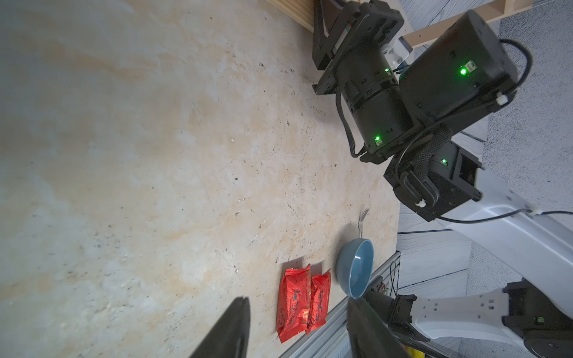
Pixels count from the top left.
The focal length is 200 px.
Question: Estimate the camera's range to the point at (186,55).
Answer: 17.8 cm.

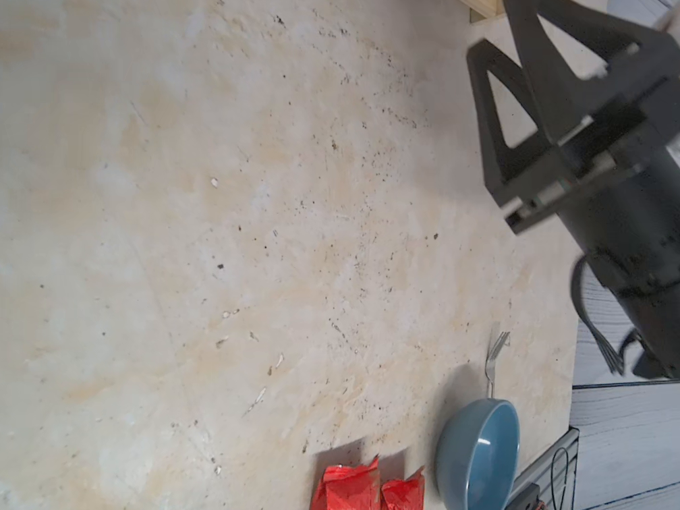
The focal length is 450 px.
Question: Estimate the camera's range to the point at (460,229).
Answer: 41.6 cm.

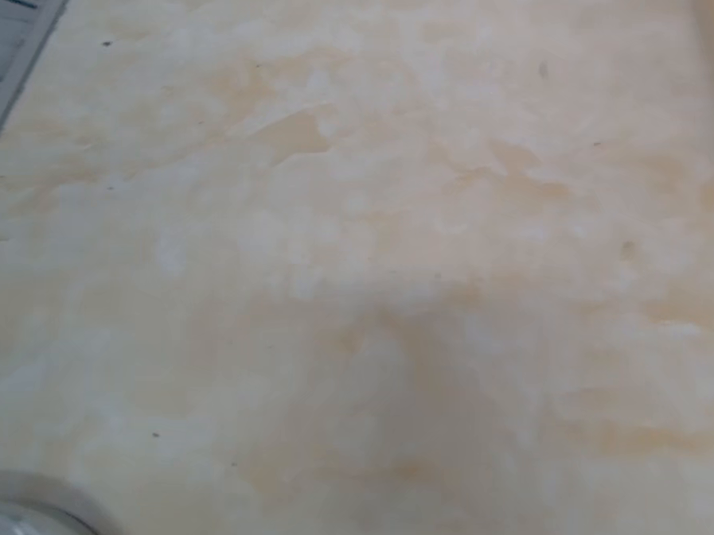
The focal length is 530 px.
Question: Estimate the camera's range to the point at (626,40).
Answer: 26.3 cm.

